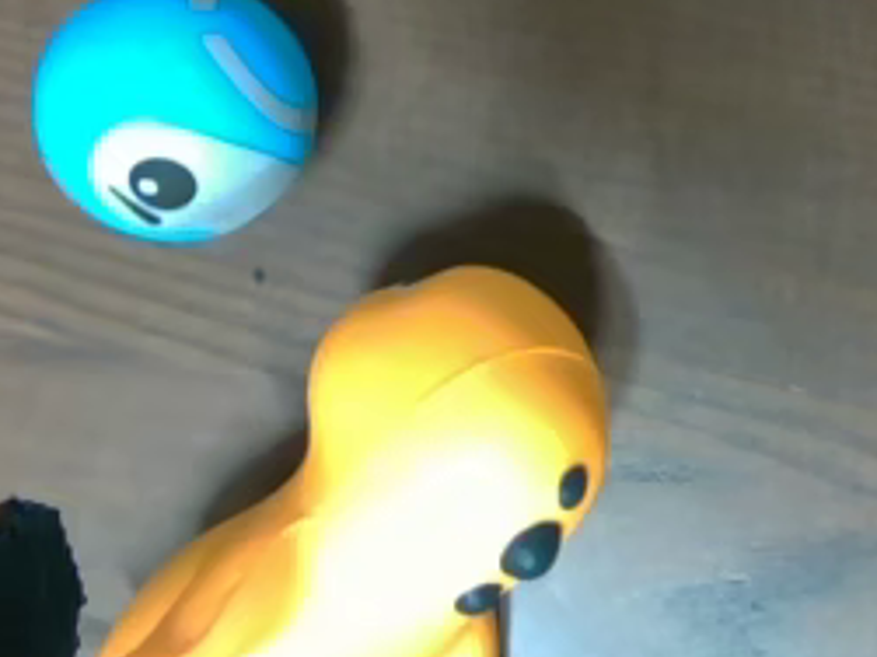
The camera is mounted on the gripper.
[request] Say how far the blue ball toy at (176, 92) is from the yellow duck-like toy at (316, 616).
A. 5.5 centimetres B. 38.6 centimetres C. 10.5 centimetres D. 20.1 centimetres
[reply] C
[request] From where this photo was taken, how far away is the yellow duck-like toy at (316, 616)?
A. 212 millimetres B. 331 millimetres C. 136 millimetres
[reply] A
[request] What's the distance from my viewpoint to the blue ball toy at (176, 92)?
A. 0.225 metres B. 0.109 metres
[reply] A
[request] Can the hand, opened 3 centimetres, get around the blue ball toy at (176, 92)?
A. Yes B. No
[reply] B
